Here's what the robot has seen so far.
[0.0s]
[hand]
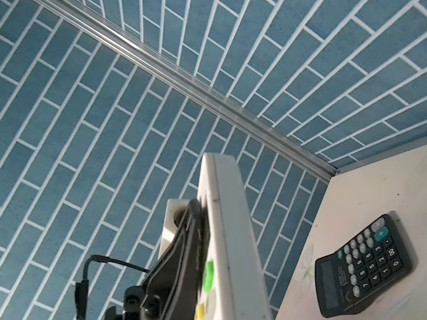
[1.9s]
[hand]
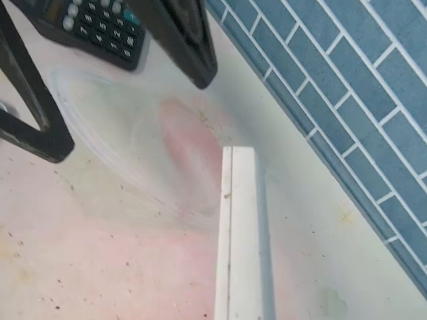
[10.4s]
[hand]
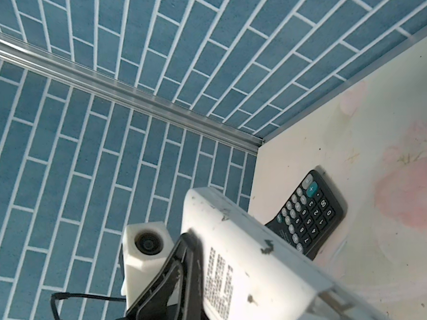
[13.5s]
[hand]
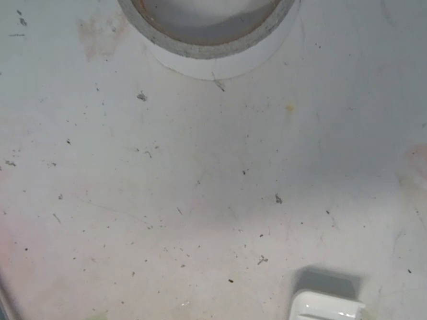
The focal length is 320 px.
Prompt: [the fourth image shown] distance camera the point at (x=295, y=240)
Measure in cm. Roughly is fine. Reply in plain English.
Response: Measured from the camera, the point at (x=295, y=240) is 17 cm away.

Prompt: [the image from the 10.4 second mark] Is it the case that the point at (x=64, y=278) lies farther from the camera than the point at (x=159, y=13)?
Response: Yes.

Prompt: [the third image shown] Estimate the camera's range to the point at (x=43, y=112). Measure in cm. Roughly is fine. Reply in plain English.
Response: The depth of the point at (x=43, y=112) is 71 cm.

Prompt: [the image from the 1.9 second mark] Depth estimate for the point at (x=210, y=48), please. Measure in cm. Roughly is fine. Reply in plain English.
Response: The camera is separated from the point at (x=210, y=48) by 12 cm.

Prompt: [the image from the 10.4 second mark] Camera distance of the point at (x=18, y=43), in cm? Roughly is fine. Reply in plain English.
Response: The estimated depth of the point at (x=18, y=43) from the camera is 71 cm.

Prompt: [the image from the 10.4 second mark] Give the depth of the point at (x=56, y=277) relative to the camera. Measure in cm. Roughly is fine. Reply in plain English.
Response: The depth of the point at (x=56, y=277) is 64 cm.

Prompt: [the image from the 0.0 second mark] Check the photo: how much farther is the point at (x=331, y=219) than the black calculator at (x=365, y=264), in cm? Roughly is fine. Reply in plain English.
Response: How much farther the point at (x=331, y=219) is than the black calculator at (x=365, y=264) from the camera: 20 cm.

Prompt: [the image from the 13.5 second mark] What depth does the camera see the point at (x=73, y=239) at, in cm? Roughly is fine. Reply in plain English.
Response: Relative to the camera, the point at (x=73, y=239) sits at a depth of 19 cm.

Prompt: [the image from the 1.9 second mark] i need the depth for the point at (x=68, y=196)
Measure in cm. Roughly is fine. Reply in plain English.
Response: The point at (x=68, y=196) appears at a camera distance of 35 cm.

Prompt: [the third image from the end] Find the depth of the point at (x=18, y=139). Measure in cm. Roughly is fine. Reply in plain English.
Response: The point at (x=18, y=139) sits 15 cm from the camera.

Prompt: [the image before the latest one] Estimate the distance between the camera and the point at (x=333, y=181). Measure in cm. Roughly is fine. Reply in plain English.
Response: The picture puts the point at (x=333, y=181) at a depth of 48 cm.

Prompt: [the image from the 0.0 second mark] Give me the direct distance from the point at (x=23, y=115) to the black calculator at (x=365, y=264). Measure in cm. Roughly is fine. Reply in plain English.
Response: The distance from the point at (x=23, y=115) to the black calculator at (x=365, y=264) is 69 cm.

